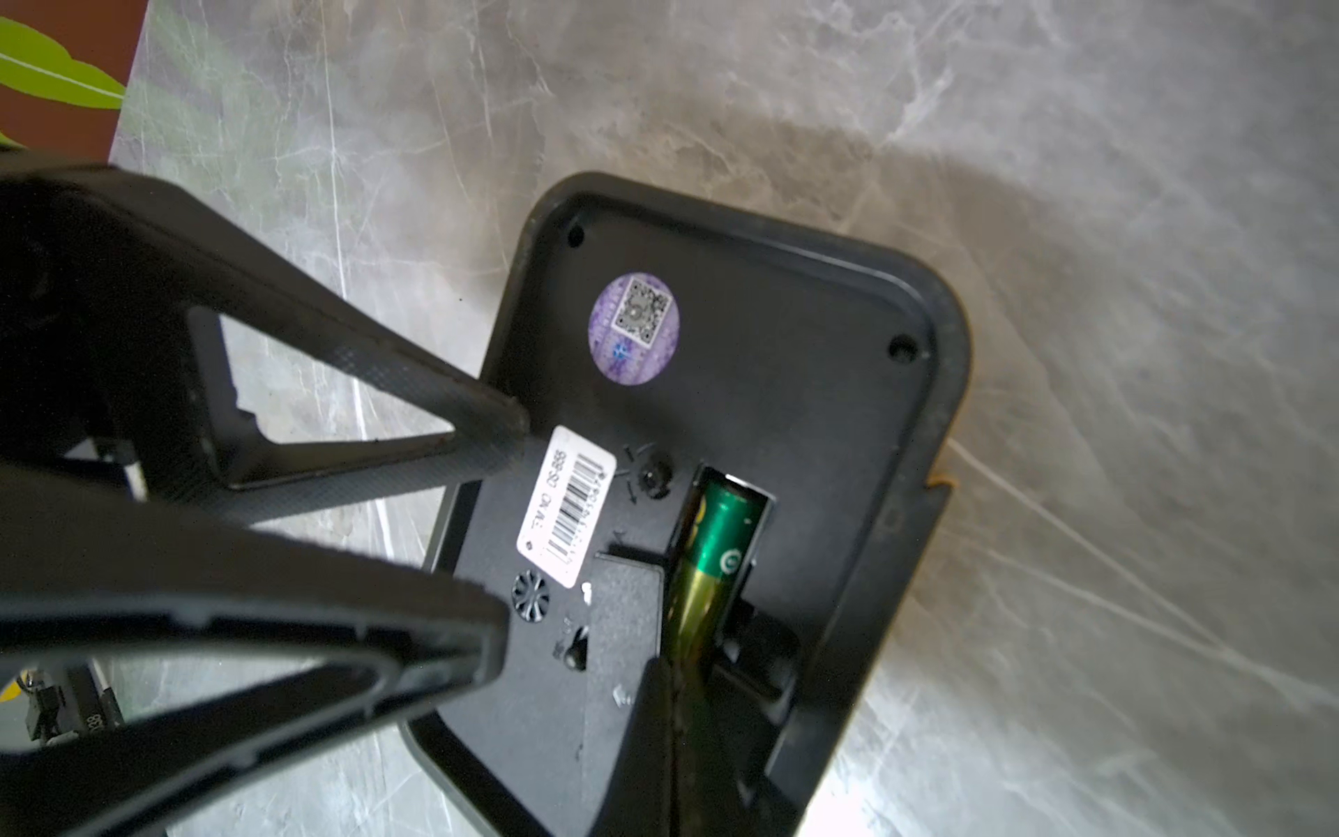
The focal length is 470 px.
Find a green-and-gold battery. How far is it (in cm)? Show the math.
Pixel: (732, 503)
Edges: (677, 560), (740, 582)
Span in the image = sqrt((740 - 677)**2 + (582 - 560)**2) = 67 px
Physical span ~ 1.4 cm
Distance from the camera = focal length * physical span / span in the image = 470 * 1.4 / 67 = 9.8 cm
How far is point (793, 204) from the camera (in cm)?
12.7
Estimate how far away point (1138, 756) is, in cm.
9.5
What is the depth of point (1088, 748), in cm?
9.9
